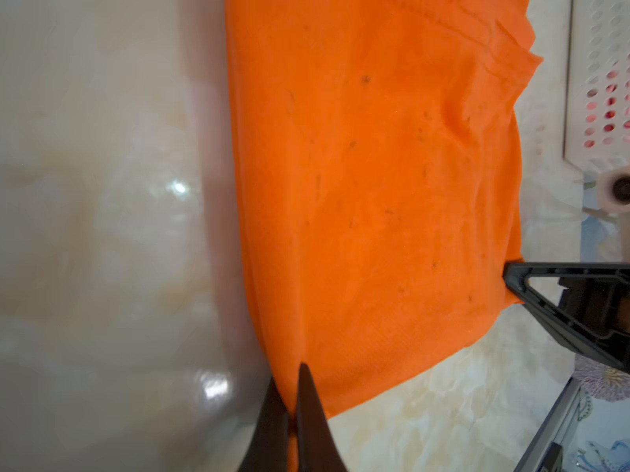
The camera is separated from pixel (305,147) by 86mm.
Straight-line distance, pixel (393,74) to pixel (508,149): 134mm.
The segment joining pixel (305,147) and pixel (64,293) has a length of 73mm.
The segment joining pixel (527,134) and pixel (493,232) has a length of 143mm.
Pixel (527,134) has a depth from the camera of 269mm.
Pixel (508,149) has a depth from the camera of 197mm.
